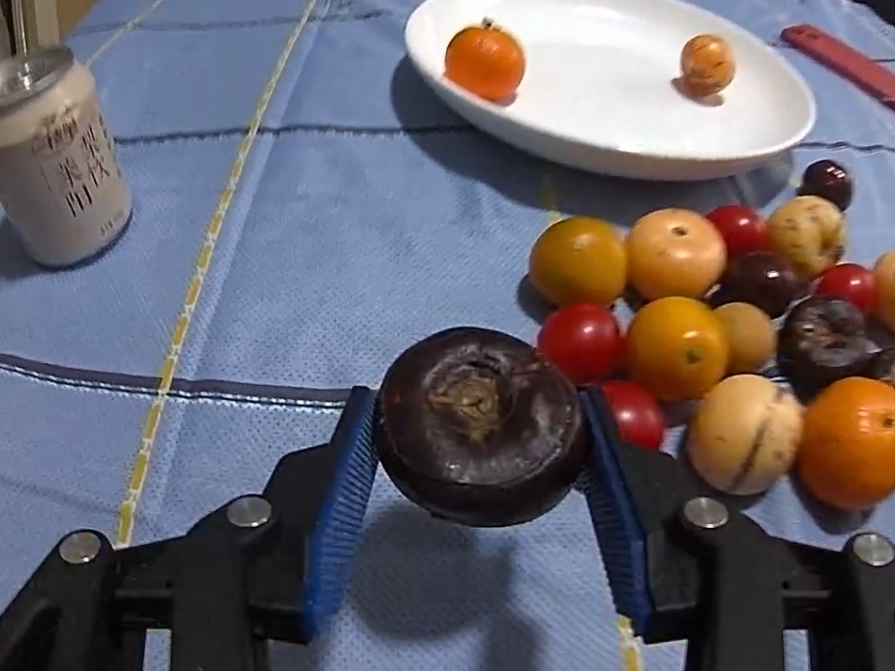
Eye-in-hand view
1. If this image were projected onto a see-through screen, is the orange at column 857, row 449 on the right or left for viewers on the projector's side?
right
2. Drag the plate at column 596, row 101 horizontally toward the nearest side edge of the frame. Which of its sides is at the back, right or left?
left
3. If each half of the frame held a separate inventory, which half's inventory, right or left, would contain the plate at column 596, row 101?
right
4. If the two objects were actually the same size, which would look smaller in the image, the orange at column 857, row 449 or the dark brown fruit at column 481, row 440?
the orange
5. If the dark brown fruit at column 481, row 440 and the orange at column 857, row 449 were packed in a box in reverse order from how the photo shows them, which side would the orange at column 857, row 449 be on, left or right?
left
